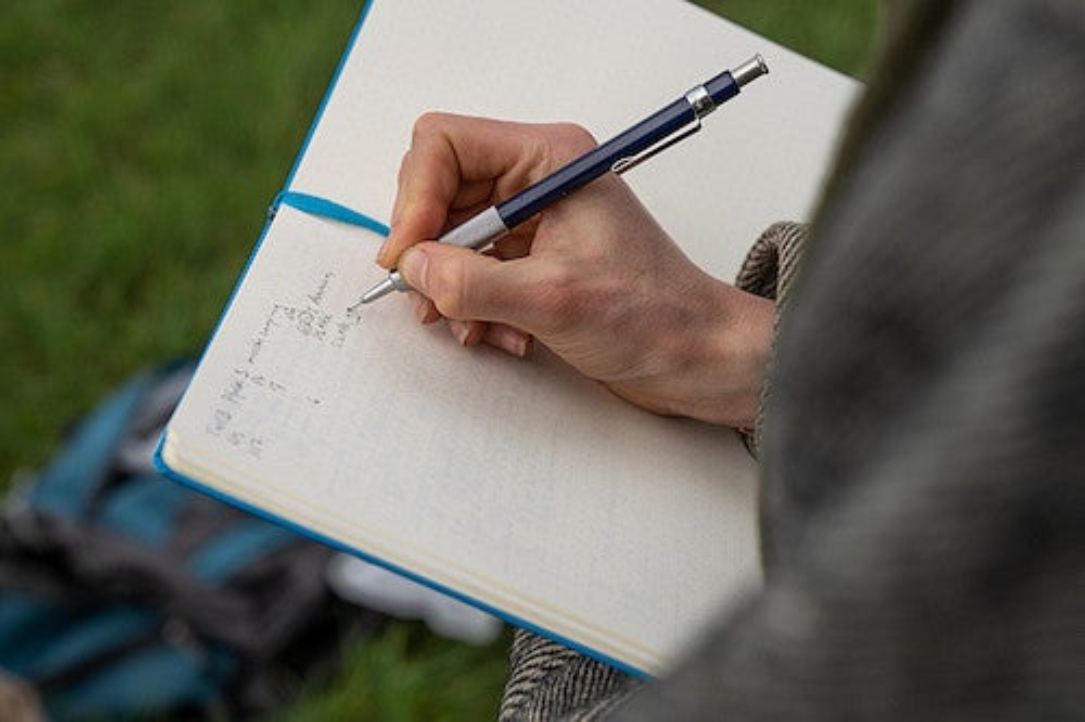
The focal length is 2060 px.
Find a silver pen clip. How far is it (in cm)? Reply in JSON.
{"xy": [678, 135], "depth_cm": 57.5}
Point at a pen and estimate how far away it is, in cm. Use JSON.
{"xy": [593, 163], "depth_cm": 56.1}
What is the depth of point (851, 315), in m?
0.35
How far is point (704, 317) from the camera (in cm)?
57.4
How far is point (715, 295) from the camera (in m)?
0.58
